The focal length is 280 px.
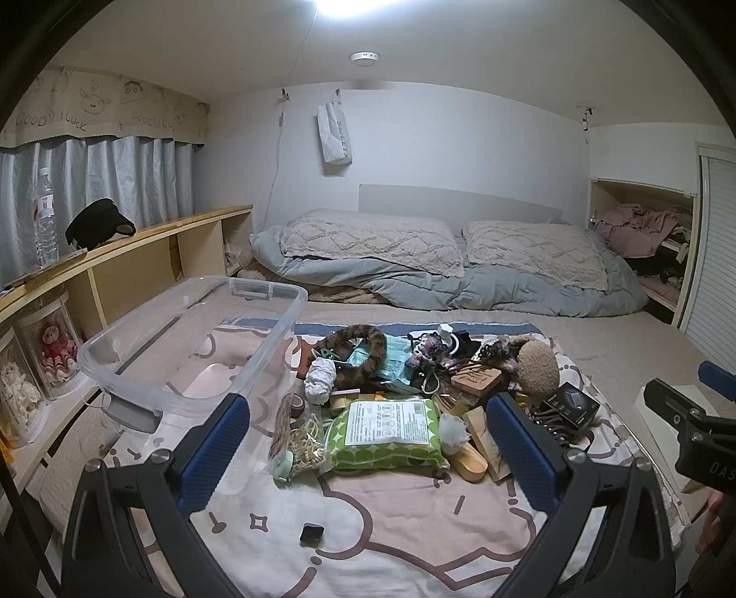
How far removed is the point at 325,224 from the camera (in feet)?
3.475

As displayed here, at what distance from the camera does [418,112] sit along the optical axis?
111.6 centimetres

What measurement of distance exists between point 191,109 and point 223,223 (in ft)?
2.259

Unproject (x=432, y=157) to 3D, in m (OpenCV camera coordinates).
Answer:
(0.333, -0.782, 1.217)

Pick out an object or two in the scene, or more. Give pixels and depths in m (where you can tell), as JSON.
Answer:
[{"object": "grey duvet", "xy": [459, 285], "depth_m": 0.955}, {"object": "wooden shelf", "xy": [115, 251]}, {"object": "leopard-print band", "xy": [356, 342]}, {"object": "fuzzy tan ball", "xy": [537, 367], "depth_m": 0.464}, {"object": "empty clear plastic bin", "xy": [183, 350]}, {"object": "pink patterned sheet", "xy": [368, 538], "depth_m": 0.265}]

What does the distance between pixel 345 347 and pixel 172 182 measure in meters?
1.166

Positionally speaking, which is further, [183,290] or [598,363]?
[598,363]

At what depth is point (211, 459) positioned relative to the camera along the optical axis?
7.4cm

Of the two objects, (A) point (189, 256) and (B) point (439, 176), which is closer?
(A) point (189, 256)

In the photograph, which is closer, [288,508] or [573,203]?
[288,508]

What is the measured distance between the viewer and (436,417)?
0.402 m

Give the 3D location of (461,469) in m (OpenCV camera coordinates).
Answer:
(0.142, 0.229, 0.354)

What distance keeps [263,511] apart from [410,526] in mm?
192

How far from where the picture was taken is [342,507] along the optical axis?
0.311 meters

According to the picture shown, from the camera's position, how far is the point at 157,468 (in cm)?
5.6

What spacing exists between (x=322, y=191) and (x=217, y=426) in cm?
139.5

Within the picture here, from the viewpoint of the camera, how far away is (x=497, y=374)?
1.424 ft

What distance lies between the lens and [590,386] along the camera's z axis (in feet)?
1.572
